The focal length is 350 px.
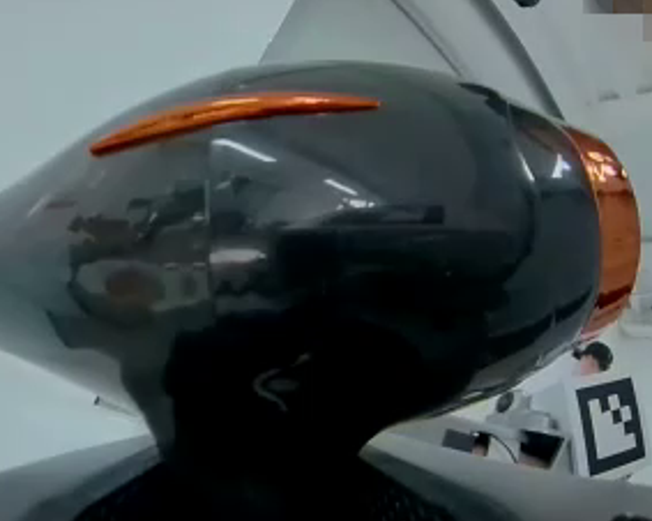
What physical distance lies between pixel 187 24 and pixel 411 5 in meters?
1.17

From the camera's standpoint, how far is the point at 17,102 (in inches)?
17.95

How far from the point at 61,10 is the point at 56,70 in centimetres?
14.6

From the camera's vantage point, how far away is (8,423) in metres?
0.41

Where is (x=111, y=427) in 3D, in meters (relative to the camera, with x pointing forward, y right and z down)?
(0.548, -0.402, 0.330)

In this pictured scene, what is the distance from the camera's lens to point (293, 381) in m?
0.08

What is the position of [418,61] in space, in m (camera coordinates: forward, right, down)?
(1.449, 0.433, -0.874)

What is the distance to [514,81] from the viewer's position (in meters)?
1.72

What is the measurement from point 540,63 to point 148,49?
1874 millimetres

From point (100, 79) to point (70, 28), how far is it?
135 millimetres

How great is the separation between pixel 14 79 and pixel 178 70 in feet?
1.11

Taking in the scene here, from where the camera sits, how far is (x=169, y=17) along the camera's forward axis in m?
0.63

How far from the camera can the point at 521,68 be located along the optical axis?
5.454 ft

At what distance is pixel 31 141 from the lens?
47.9 centimetres

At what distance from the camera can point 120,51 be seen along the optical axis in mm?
574

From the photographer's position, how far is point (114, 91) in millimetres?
571

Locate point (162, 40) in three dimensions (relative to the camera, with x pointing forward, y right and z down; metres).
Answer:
(0.626, -0.334, -0.487)
